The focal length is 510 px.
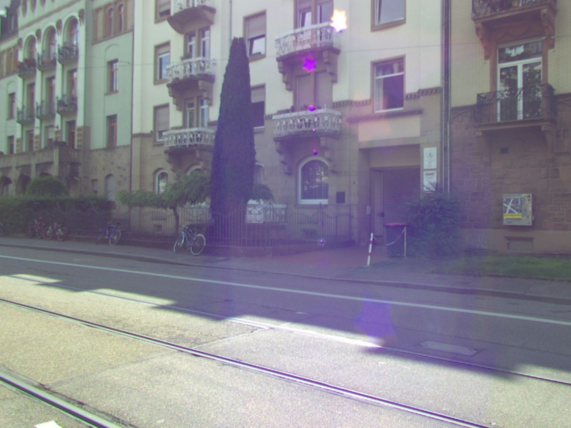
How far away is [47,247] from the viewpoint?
2095cm

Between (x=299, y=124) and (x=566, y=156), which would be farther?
(x=299, y=124)

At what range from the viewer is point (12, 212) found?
27.1 meters

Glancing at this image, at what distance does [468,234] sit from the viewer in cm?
1751

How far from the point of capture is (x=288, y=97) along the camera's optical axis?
2263cm

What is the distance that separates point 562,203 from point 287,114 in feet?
35.8

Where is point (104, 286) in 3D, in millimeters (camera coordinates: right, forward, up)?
(-3682, 10675, -1422)

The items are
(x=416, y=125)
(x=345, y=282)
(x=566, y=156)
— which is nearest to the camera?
(x=345, y=282)

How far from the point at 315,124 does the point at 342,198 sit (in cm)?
354

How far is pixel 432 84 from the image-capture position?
717 inches

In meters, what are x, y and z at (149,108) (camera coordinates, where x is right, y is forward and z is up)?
(-7.98, 30.19, 6.07)

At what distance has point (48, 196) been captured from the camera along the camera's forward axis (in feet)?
92.8

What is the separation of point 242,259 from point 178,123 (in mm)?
13719

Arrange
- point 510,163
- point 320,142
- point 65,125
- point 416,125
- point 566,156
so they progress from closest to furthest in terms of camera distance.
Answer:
point 566,156, point 510,163, point 416,125, point 320,142, point 65,125

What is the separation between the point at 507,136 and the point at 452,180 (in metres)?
2.34

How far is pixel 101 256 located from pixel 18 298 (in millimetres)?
9021

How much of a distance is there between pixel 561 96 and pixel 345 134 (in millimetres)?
8062

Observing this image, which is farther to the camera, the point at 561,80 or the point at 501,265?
the point at 561,80

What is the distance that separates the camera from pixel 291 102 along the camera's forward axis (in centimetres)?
2255

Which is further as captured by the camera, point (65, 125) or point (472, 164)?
point (65, 125)

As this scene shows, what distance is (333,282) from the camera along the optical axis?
11866mm

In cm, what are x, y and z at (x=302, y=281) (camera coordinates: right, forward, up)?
(42, 1189, -152)

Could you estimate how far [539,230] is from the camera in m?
16.1
